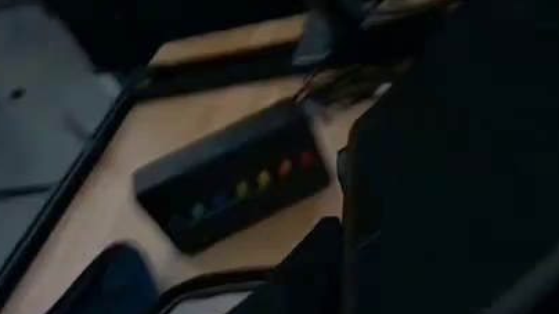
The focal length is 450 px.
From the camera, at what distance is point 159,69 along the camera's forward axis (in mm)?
792

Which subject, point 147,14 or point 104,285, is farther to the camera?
point 147,14

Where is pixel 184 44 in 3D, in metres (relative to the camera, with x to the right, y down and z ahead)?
(-0.170, -0.205, 0.849)

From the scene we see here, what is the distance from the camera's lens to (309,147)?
1.467 feet

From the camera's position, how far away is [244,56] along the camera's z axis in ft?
2.41

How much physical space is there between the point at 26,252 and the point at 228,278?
27.5 cm

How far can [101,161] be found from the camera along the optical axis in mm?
675

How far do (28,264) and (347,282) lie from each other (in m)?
0.59

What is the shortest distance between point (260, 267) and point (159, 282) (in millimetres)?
110

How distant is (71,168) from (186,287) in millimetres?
307

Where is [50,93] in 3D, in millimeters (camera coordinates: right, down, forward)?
(-1409, -396, 2986)

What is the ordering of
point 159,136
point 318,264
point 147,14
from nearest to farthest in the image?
point 318,264 → point 159,136 → point 147,14

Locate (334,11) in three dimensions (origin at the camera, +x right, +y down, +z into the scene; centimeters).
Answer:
(7.0, -18.4, 56.5)

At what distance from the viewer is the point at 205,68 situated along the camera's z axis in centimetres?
74.7

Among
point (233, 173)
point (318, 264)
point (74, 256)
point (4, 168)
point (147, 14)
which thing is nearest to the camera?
point (318, 264)

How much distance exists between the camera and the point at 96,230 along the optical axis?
569 mm

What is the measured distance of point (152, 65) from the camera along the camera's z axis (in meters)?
0.81

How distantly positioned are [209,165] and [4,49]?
3.85m

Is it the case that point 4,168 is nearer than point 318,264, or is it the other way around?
point 318,264

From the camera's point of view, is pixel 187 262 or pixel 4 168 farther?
pixel 4 168

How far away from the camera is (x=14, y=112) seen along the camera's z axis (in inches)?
129.26

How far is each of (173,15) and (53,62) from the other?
6.998ft

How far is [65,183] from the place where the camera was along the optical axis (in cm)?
64.0
